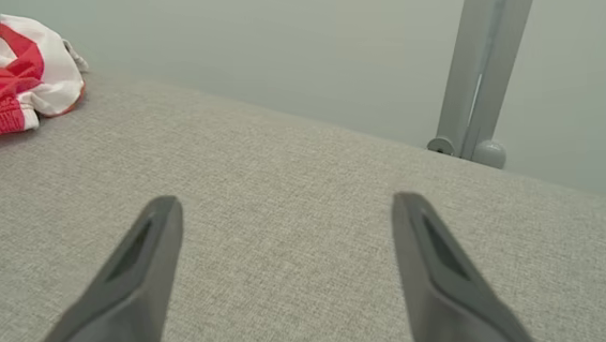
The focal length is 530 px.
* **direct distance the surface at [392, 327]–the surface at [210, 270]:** 0.093 metres
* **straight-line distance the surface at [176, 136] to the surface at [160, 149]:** 0.026 metres
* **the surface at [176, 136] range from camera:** 0.395 metres
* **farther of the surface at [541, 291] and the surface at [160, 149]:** the surface at [160, 149]
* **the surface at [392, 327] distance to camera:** 0.245 metres
